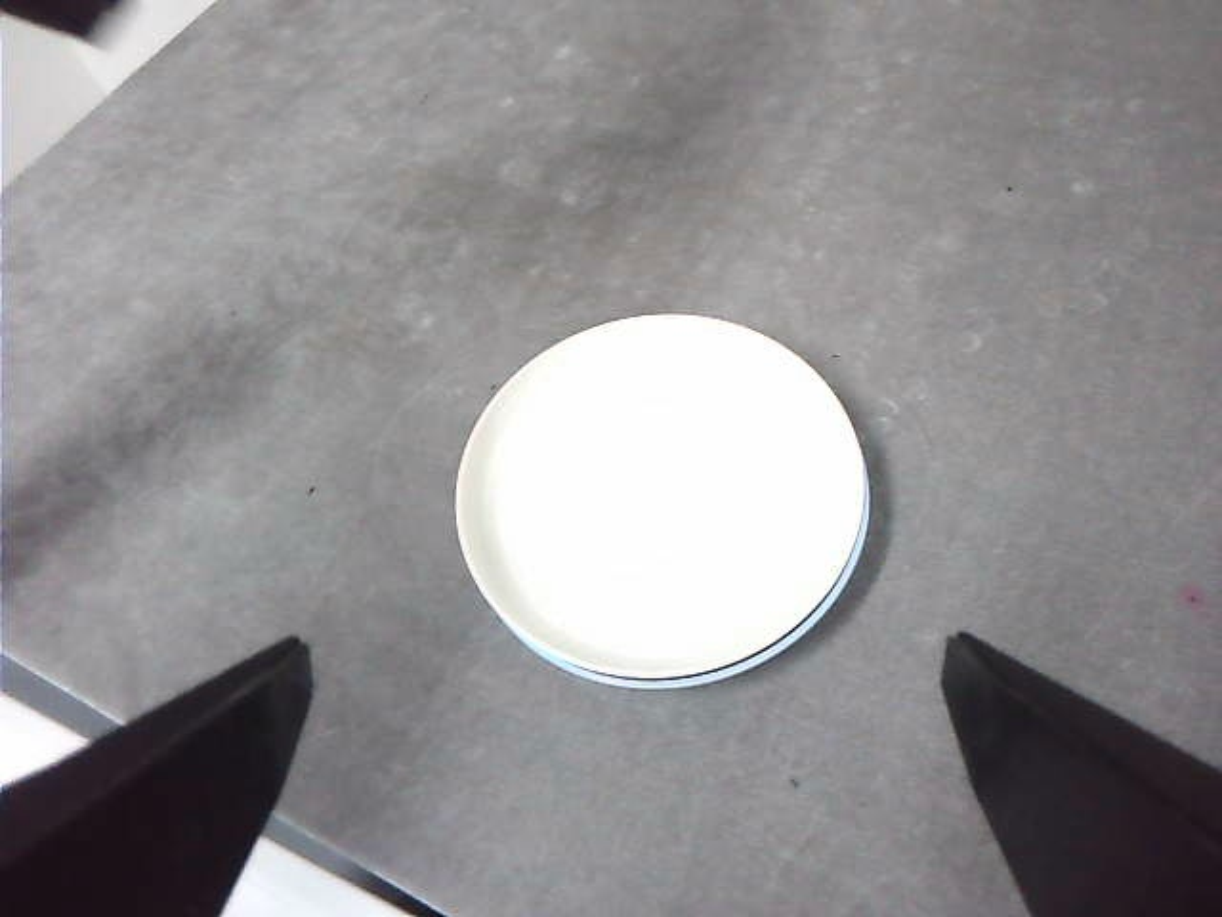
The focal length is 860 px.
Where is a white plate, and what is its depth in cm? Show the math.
Pixel: (659, 497)
Edges: (469, 566), (856, 437)
Size in the image = sqrt((856 - 469)^2 + (566 - 437)^2) = 408 px
True size ≈ 20.4 cm
Distance from the camera = focal length * true size / size in the image = 860 * 20.4 / 408 = 43.0 cm
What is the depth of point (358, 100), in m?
0.723
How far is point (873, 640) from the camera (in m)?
0.396
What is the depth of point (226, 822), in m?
0.102
